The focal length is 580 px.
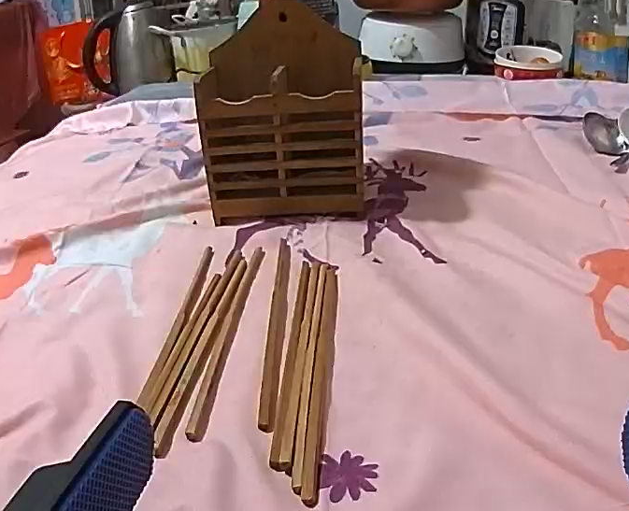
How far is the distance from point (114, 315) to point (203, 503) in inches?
7.72

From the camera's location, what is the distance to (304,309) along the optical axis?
0.40 m

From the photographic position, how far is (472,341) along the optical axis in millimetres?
346

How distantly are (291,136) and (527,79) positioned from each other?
0.55 metres

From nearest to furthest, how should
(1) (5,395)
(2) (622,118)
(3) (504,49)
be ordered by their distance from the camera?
(1) (5,395) → (2) (622,118) → (3) (504,49)

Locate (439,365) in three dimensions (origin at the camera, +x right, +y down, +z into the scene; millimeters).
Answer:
(73, 66, 331)

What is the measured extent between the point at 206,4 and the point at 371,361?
216.0 cm

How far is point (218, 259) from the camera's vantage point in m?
0.47

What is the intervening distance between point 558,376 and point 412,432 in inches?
3.72

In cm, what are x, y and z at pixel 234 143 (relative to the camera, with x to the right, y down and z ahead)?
(-7.2, -9.9, 50.2)

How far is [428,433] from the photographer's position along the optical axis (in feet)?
0.94

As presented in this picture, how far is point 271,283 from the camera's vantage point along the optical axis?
1.431 feet

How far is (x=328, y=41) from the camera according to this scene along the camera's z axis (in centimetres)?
50.5

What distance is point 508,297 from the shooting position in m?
0.38

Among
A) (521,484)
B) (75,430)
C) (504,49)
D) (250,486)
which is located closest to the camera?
(521,484)

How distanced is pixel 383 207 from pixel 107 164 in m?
0.39

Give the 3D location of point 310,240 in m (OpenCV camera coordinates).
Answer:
(-0.003, -0.013, 0.482)

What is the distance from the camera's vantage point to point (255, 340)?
0.38 meters

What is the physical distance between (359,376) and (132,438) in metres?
0.24

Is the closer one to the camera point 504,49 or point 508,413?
point 508,413

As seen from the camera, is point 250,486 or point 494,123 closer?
point 250,486

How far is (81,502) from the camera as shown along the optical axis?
0.275 feet
